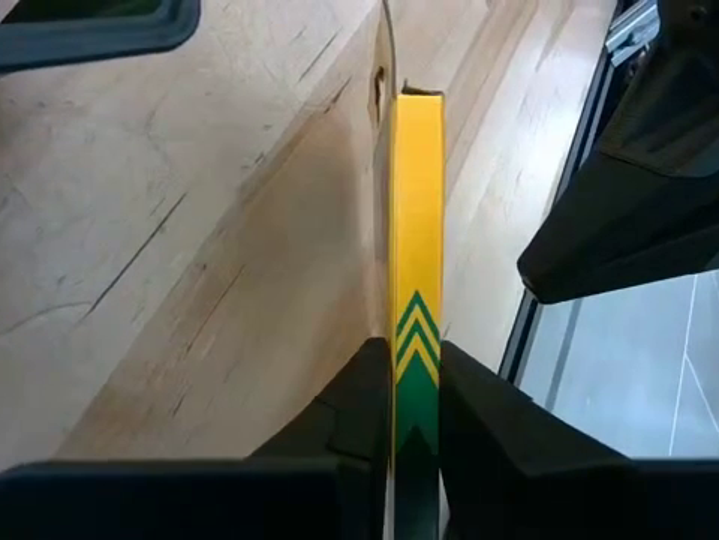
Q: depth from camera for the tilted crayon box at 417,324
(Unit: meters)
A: about 0.091 meters
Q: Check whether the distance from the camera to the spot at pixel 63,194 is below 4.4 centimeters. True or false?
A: false
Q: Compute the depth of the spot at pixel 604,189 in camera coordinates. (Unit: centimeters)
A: about 11.0 centimeters
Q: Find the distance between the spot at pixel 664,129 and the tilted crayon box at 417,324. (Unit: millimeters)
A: about 73 millimeters
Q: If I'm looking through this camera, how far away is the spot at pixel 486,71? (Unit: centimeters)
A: about 21.9 centimeters
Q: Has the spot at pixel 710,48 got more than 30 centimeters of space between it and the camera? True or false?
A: false
